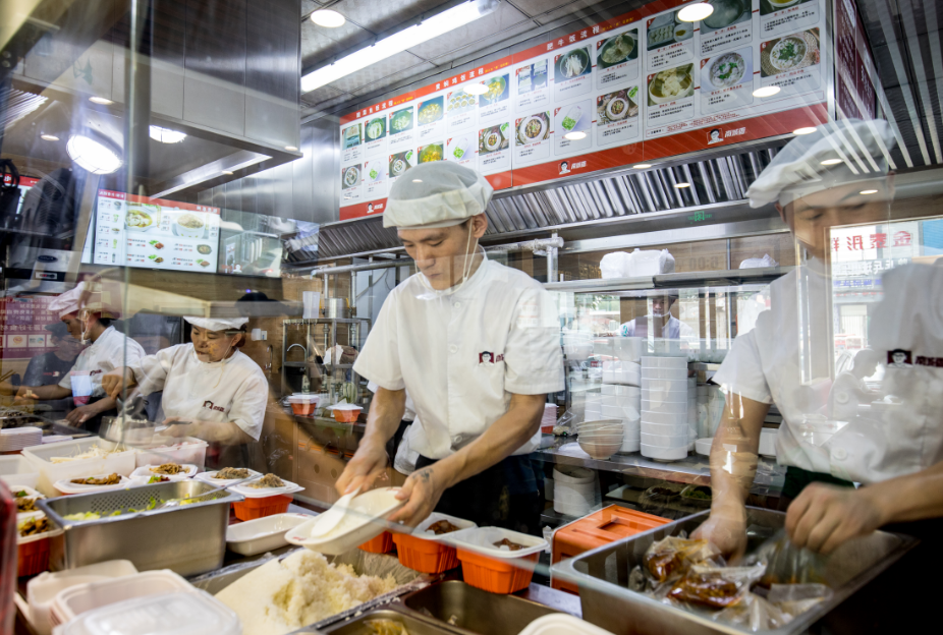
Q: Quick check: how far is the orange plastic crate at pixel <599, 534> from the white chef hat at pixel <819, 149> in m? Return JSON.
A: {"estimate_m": 0.85}
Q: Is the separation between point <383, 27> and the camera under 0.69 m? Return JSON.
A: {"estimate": false}
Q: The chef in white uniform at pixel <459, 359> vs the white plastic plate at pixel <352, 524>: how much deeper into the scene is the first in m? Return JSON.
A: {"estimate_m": 0.22}
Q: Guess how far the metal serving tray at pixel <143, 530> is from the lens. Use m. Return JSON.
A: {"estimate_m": 1.21}
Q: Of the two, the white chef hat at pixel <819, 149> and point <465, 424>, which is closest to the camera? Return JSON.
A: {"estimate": "white chef hat at pixel <819, 149>"}
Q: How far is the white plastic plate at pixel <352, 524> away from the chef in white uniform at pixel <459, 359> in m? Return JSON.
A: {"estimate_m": 0.41}
